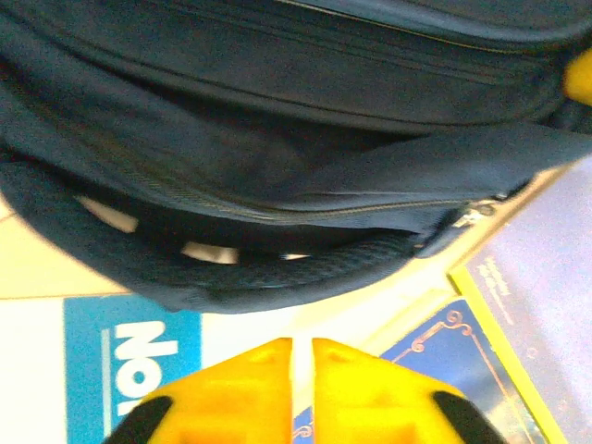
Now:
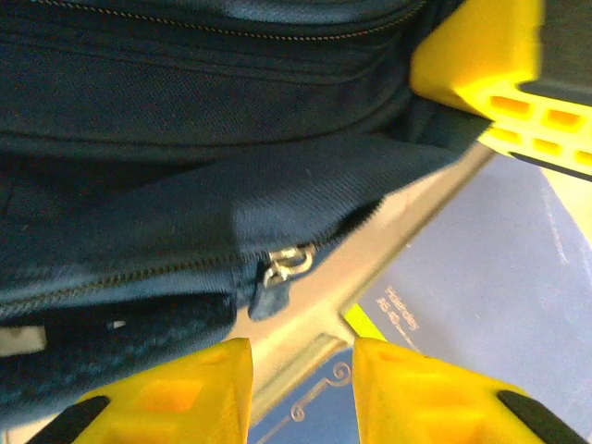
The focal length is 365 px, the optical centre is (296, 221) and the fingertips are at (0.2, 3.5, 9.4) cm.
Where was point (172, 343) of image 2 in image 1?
[375, 265]
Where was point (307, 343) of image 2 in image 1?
[420, 296]
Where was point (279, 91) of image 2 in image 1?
[467, 87]
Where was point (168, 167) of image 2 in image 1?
[393, 136]
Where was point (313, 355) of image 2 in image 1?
[428, 304]
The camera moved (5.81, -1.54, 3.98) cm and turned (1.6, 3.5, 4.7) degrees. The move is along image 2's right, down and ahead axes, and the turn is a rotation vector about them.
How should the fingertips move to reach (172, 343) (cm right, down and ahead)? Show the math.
Same point in image 1: (375, 265)
Lens distortion: small
Corrected for the turn = (375, 265) rotated by (-1.6, -3.5, -4.7) degrees = (356, 269)
Parallax in x = 356 − 172 = 184 px
Pixels from centre = 356 − 296 = 60 px
Depth = (focal length × move right − pixels from centre × move ahead) / parallax = (365 × 5.81 − 60 × 3.98) / 184 = (2120.65 − 238.8) / 184 = 1881.85 / 184 = 10.2 cm
Right of the camera = (x − centre x) × depth / focal length = (172 − 296) × 10.2 / 365 = -3.5 cm
Down from the camera = (y − centre y) × depth / focal length = (343 − 221) × 10.2 / 365 = 3.4 cm
Offset = (right, down, depth) − fingertips = (-3.5, 3.4, 10.2) − (0.2, 3.5, 9.4) = (-3.7, -0.1, 0.8) cm
Is that point where the fingertips would close? maybe
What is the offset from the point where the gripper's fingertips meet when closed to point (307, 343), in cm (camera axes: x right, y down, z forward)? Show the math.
Same point in image 1: (420, 296)
Lens distortion: small
Corrected for the turn = (420, 296) rotated by (-1.6, -3.5, -4.7) degrees = (402, 296)
Parallax in x = 402 − 307 = 95 px
Pixels from centre = 402 − 296 = 106 px
Depth = (focal length × move right − pixels from centre × move ahead) / parallax = (365 × 5.81 − 106 × 3.98) / 95 = (2120.65 − 421.88) / 95 = 1698.77 / 95 = 17.9 cm
Right of the camera = (x − centre x) × depth / focal length = (307 − 296) × 17.9 / 365 = 0.5 cm
Down from the camera = (y − centre y) × depth / focal length = (343 − 221) × 17.9 / 365 = 6.0 cm
Offset = (right, down, depth) − fingertips = (0.5, 6.0, 17.9) − (0.2, 3.5, 9.4) = (0.3, 2.5, 8.5) cm
Is that point where the fingertips would close? no
